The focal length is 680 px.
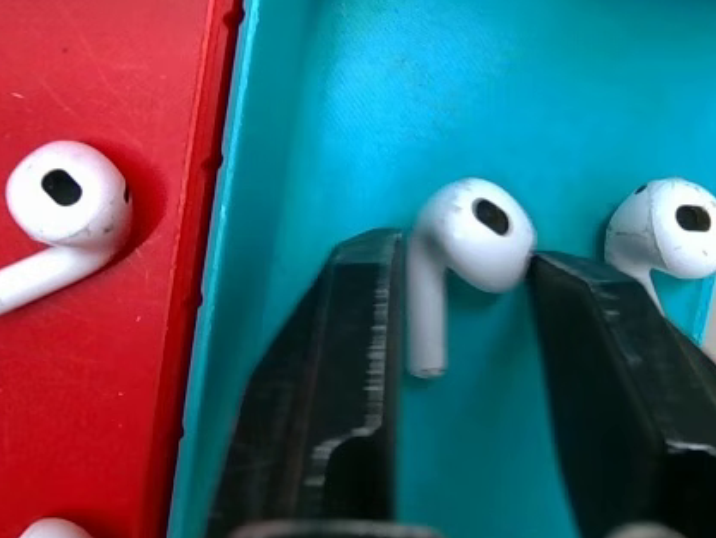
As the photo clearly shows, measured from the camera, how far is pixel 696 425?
0.199 ft

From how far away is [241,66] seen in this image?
7.3cm

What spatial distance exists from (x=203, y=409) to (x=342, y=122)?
0.046 m

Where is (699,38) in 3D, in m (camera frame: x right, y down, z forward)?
(0.050, -0.034, 0.093)

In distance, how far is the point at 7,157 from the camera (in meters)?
0.104

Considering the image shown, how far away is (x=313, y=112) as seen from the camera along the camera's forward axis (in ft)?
0.330

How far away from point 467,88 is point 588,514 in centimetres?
6.0

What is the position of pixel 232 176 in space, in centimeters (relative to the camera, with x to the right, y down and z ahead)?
(-1.4, -1.0, 7.5)

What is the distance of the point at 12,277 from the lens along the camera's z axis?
0.100 m

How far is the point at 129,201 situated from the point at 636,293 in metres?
0.070

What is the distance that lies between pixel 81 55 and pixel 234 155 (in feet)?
0.138

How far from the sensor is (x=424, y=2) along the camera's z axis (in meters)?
0.098

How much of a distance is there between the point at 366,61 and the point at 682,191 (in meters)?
0.049

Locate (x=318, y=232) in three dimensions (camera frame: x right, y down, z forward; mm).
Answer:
(-6, -6, 104)

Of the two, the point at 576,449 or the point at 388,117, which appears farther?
the point at 388,117

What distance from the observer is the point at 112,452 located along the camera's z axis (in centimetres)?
11.0

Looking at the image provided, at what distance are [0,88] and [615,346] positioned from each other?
9.2 centimetres

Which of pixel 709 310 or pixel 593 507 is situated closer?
pixel 593 507

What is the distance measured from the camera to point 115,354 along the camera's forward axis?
107 millimetres

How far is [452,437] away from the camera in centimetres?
10.4
